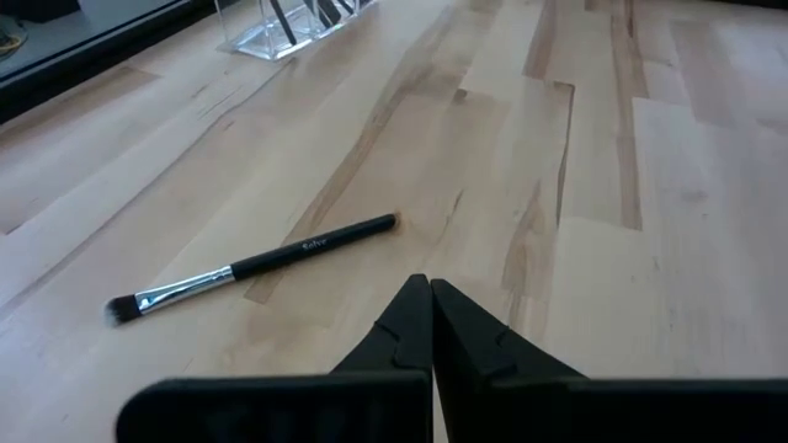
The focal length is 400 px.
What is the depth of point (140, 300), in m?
0.172
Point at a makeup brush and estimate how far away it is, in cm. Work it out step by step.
Pixel: (127, 308)
Edges: (106, 315), (398, 217)
Apparent size = sqrt((398 - 106)^2 + (315 - 217)^2) = 308 px
Physical size: about 13.9 cm
Depth = focal length * physical size / apparent size = 400 * 13.9 / 308 = 18.1 cm
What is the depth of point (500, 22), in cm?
40.7
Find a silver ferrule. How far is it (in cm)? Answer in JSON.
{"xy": [154, 299], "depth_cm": 17.3}
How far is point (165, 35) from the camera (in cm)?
36.1
